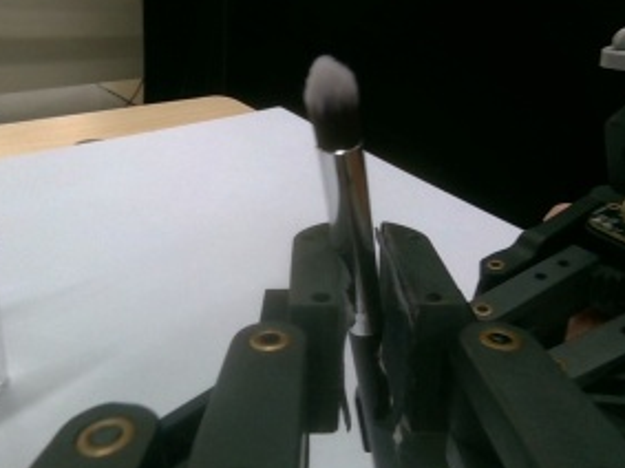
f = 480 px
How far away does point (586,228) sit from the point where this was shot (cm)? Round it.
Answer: The camera is 16 cm from point (586,228).
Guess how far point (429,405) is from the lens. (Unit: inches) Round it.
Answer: 3 in, roughly.
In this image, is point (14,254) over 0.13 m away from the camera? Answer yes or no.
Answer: yes
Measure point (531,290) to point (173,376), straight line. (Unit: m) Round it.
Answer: I'd say 0.19 m.
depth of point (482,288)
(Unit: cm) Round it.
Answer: I'd estimate 16 cm.
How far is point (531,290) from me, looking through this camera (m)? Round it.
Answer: It's 0.14 m away.
